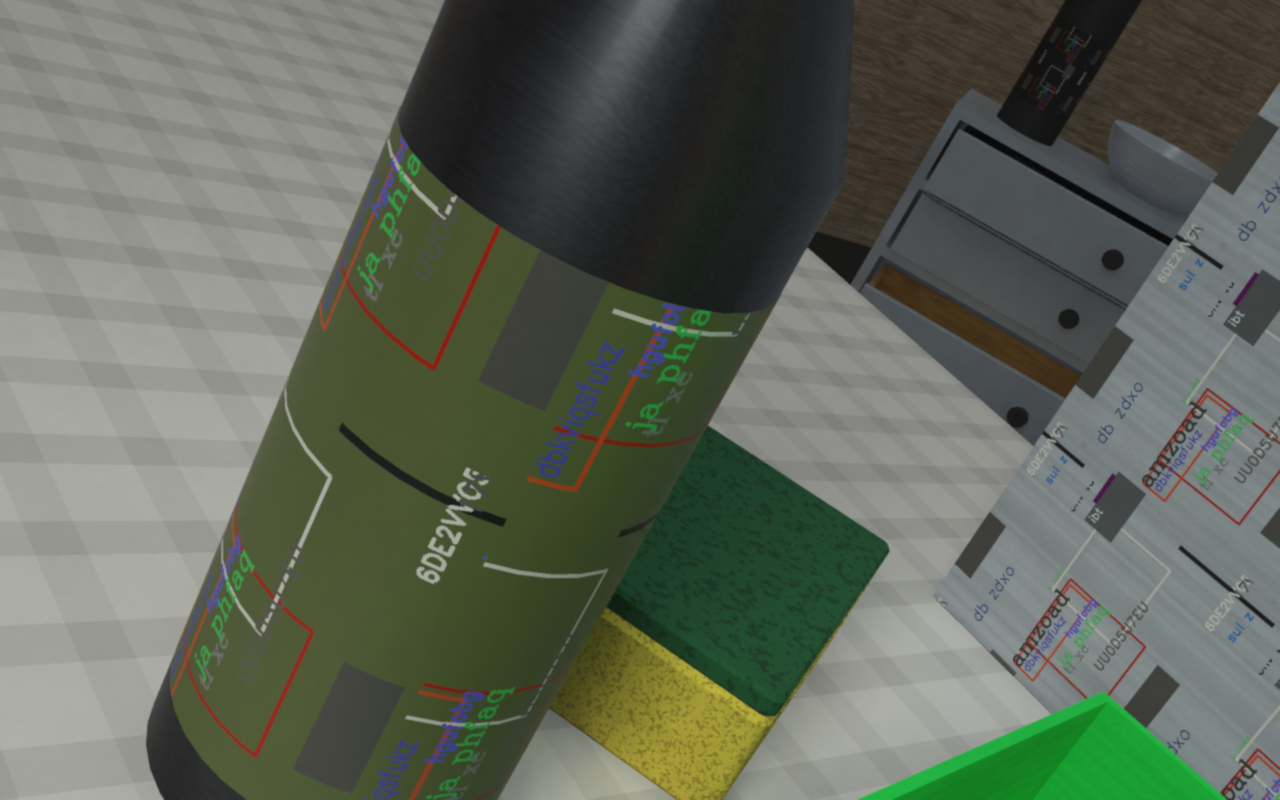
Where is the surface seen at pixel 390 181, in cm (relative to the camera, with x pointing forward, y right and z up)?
(22.8, -3.8, 3.3)

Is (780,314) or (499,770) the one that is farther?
(780,314)

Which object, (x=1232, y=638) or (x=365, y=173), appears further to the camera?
(x=365, y=173)

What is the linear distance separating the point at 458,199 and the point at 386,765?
10.0 centimetres

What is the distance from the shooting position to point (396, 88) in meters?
0.673

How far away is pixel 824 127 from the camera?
8.66 inches

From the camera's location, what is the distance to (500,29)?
8.27 inches

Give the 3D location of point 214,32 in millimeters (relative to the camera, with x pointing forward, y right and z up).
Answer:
(627, -178, 154)

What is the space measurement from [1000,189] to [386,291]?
6.007 feet

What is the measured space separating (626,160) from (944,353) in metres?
1.793

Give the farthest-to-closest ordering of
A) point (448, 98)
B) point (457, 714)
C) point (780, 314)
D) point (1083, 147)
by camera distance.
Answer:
point (1083, 147), point (780, 314), point (457, 714), point (448, 98)

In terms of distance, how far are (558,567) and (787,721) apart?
0.531 feet

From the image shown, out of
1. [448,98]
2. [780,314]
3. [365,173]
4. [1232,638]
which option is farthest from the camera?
[780,314]

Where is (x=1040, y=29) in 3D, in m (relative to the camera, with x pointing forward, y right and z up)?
(3.229, 0.865, 0.800)

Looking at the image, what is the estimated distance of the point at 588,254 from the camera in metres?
0.212

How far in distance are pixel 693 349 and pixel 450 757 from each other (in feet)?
0.283

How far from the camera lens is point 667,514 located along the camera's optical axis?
1.202ft

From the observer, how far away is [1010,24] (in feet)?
10.463

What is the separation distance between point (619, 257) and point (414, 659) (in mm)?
78

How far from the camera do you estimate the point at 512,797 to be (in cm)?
31.3

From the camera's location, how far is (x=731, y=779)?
1.081 ft

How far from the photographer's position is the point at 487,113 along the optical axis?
211 millimetres
